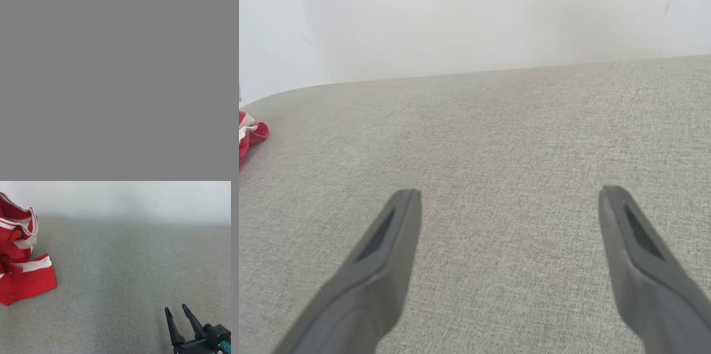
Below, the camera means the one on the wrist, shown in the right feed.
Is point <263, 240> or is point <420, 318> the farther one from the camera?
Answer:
Point <263, 240>.
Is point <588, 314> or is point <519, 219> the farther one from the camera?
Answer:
Point <519, 219>.
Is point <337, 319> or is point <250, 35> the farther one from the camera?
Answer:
Point <250, 35>.
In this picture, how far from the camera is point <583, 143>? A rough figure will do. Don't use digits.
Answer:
Twenty-eight centimetres.
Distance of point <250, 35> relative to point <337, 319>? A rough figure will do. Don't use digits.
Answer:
Eighty-nine centimetres.
